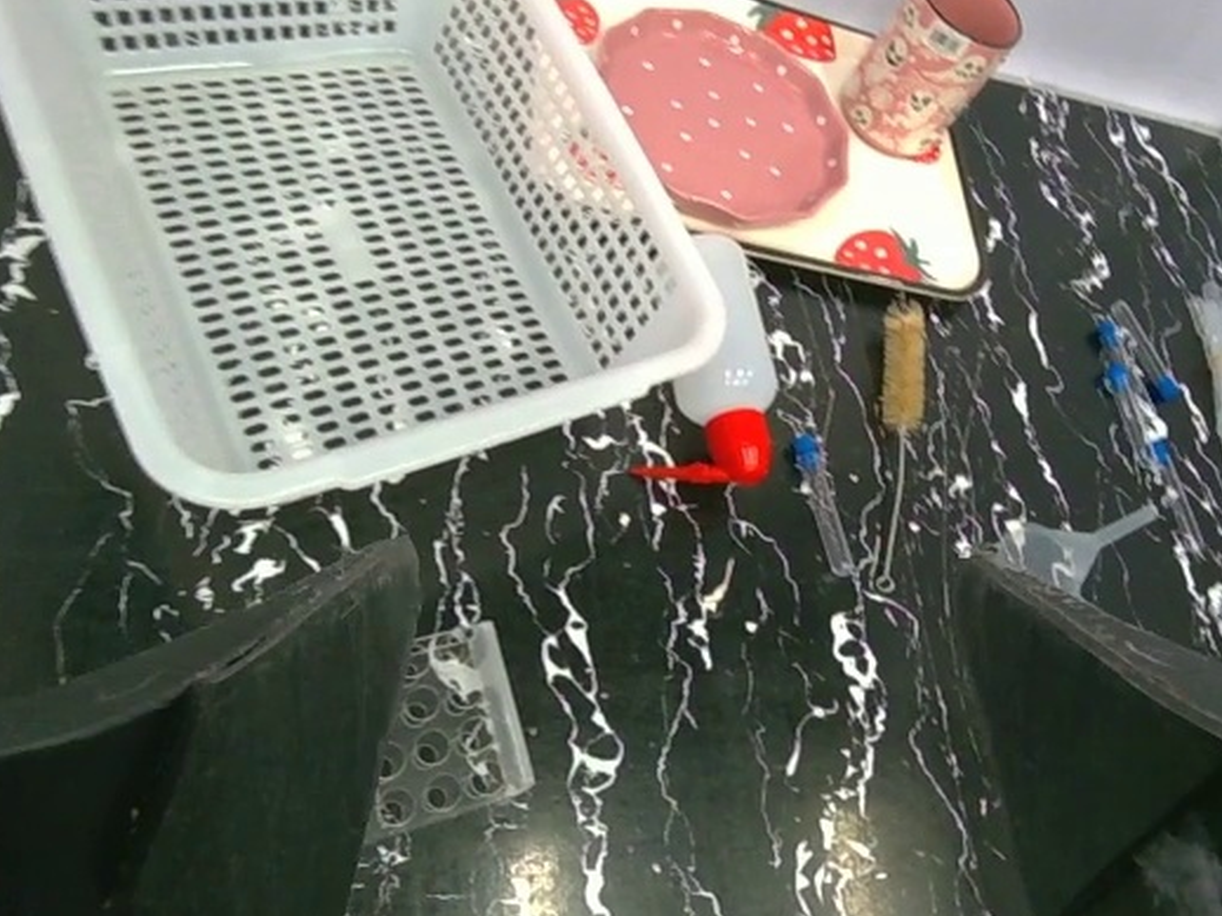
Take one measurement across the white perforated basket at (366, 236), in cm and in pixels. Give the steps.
Real size: about 27.0 cm
Opposite edges: (48, 223), (570, 34)
Size in the image = sqrt((570 - 48)^2 + (223 - 34)^2) = 555 px
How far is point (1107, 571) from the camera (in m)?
0.617
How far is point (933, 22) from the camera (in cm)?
62.5
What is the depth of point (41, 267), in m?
0.447
